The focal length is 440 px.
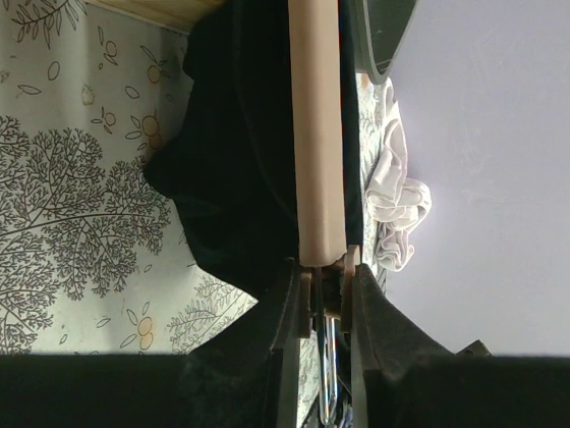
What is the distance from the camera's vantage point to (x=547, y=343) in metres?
0.773

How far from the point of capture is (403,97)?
75.1cm

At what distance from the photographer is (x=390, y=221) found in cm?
72.0

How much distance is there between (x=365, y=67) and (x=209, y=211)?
20.5cm

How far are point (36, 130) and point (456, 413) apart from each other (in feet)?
0.551

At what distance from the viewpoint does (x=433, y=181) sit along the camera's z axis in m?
0.774

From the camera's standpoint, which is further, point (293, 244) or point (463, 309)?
point (463, 309)

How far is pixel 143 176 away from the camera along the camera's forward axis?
21.1 cm

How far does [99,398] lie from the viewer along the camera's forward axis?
0.111 feet

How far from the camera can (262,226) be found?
21.1 cm

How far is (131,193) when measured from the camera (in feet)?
0.673

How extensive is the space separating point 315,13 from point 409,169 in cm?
69.9

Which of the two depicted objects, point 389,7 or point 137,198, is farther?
point 389,7

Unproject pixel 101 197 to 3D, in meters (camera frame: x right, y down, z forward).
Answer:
(-0.075, -0.007, 0.189)

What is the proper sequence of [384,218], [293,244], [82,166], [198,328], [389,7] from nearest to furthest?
[82,166] → [293,244] → [198,328] → [389,7] → [384,218]

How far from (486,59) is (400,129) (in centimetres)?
17.9

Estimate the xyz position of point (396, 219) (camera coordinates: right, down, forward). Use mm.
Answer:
(178, 9, 680)

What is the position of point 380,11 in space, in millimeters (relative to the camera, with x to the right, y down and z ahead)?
(117, -249, 524)

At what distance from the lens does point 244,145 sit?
0.203 meters

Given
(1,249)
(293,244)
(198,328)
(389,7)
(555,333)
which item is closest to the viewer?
(1,249)

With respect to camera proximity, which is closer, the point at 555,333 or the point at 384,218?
the point at 384,218

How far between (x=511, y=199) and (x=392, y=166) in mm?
223

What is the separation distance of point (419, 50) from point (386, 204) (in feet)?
0.907
